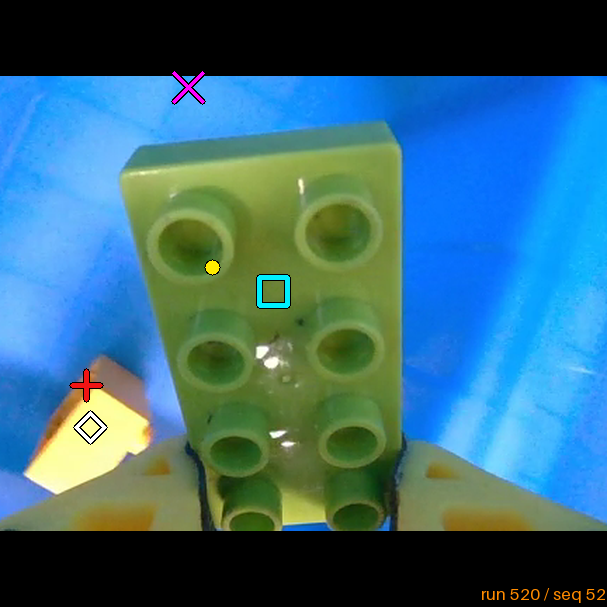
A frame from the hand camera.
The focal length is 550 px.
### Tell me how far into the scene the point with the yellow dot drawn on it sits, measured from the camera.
The depth at the point with the yellow dot drawn on it is 65 millimeters.

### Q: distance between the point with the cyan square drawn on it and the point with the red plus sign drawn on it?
The distance from the point with the cyan square drawn on it to the point with the red plus sign drawn on it is 130 millimeters.

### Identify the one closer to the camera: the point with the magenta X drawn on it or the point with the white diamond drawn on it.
Looking at the point with the magenta X drawn on it and the point with the white diamond drawn on it, the camera sits closer to the point with the white diamond drawn on it.

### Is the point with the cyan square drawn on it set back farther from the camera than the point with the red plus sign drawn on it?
no

